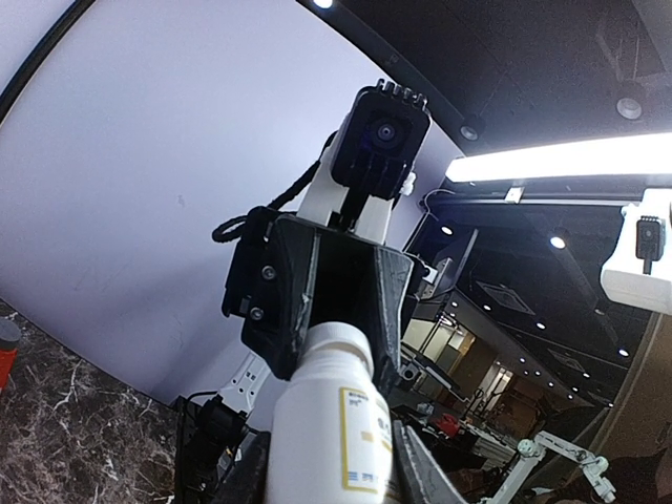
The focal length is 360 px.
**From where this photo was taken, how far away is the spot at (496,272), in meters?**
~4.947 m.

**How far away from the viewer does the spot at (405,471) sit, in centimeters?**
~7.0 cm.

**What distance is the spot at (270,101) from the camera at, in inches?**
~29.3 in.

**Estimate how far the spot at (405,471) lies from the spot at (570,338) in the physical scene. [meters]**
~6.097 m.

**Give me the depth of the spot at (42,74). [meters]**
~0.564 m.

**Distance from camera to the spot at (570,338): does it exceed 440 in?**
No.

